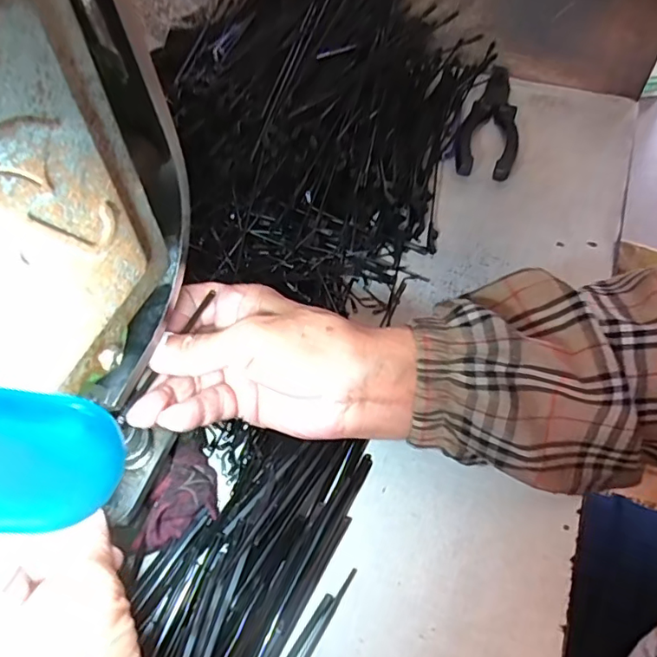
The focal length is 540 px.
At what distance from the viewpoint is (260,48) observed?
0.442 meters

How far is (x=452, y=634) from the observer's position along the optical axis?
0.257 m

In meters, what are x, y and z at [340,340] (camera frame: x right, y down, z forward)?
(0.006, 0.006, 0.259)

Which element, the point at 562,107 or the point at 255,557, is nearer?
the point at 255,557

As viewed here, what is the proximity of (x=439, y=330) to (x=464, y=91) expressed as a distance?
1.096ft

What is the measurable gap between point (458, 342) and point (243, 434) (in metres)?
0.139

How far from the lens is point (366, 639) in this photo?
0.260 m

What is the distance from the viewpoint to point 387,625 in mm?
263

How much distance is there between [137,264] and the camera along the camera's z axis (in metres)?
0.180

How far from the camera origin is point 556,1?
48.6 cm

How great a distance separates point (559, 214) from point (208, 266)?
0.908ft

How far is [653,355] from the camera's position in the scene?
10.38 inches

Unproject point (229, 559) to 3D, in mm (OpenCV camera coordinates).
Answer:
(-50, 116, 271)

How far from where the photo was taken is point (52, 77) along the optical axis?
128 mm

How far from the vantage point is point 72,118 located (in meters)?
0.137

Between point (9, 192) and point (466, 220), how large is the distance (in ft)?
1.160

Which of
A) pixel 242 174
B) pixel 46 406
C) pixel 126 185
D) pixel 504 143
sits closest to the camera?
pixel 46 406

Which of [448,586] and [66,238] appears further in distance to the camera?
[448,586]

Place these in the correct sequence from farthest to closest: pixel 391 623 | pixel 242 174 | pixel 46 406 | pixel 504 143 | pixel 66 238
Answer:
pixel 504 143, pixel 242 174, pixel 391 623, pixel 66 238, pixel 46 406

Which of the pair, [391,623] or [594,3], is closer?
[391,623]

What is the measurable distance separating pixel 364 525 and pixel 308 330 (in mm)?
114

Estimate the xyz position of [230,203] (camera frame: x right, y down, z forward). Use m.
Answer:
(-0.070, -0.089, 0.380)

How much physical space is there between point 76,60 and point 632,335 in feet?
0.845
